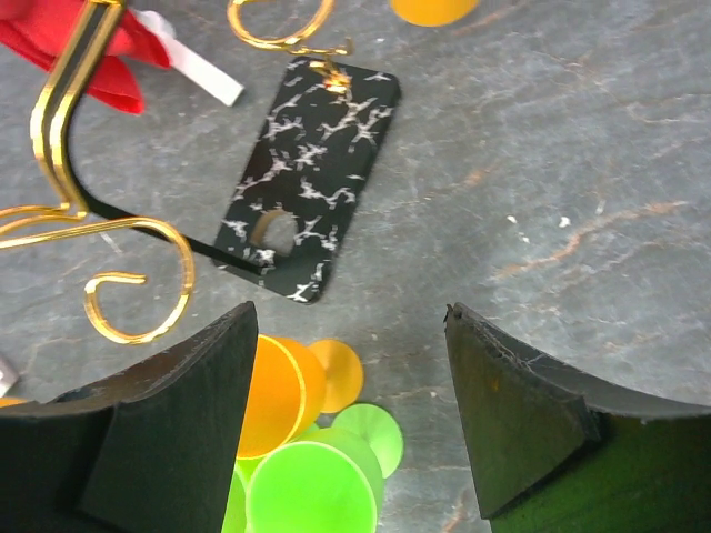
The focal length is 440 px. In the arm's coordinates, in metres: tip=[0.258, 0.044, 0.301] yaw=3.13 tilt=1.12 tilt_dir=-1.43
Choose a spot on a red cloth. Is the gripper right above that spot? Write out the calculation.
Red cloth: pixel (36, 27)
Going straight down, the gripper lands at: (440, 345)
Gap right in the picture ≈ -0.302 m
Gap up in the picture ≈ 0.261 m
Picture right, in the arm's axes = (cos(yaw), sin(yaw)) = (cos(3.13), sin(3.13)) = (-1.000, 0.012)
Picture up, in the arm's axes = (-sin(yaw), cos(yaw)) = (-0.012, -1.000)
Move = gap right · picture right + gap up · picture up = -0.302 · (-1.000, 0.012) + 0.261 · (-0.012, -1.000) = (0.299, -0.265) m
Target = tip + move = (0.258, 0.044) + (0.299, -0.265) = (0.557, -0.221) m
Length of the move = √(0.299² + (-0.265)²) = 0.400 m
Lined up (within 0.02 m)? 0.400 ≥ 0.02, so no
